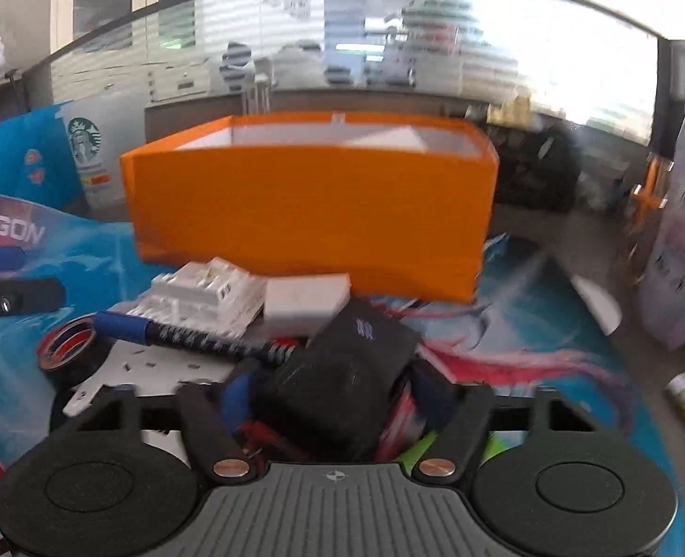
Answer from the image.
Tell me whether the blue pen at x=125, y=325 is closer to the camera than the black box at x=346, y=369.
No

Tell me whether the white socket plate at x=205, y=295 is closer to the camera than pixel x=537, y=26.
Yes

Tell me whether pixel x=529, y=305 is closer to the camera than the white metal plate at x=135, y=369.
No

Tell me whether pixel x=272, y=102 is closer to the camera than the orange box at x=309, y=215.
No

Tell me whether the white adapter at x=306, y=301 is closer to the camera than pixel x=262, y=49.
Yes

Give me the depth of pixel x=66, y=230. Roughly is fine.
35cm

